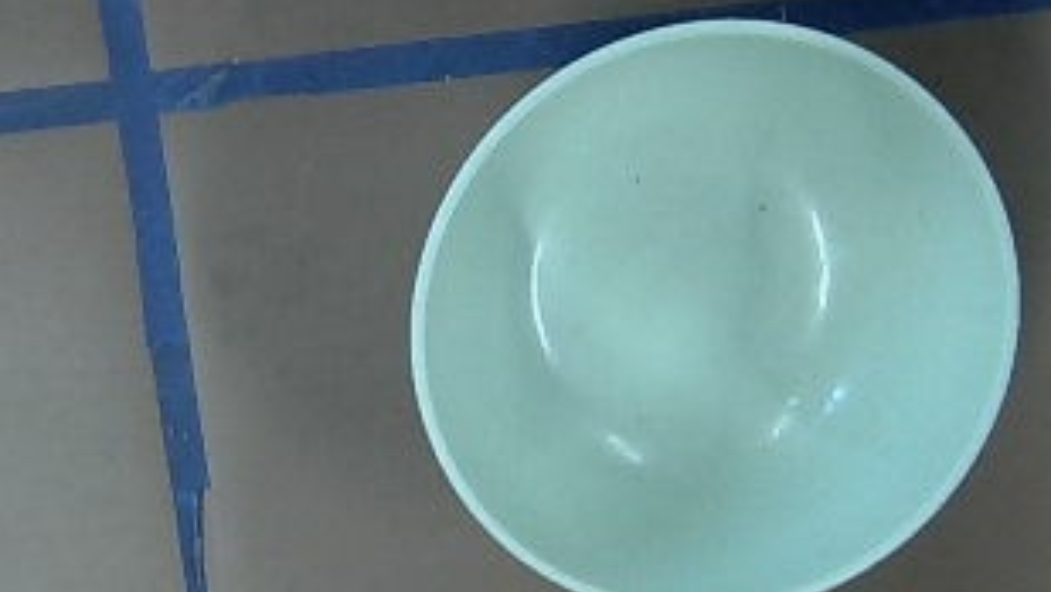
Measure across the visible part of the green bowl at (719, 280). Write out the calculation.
Real span ≈ 13.3 cm
Edge pixels: (413, 319), (1015, 319)
Span in pixels = 1015 - 413 = 602 px
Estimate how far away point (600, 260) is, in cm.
39.4
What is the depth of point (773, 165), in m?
0.385
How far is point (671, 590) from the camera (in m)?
0.369
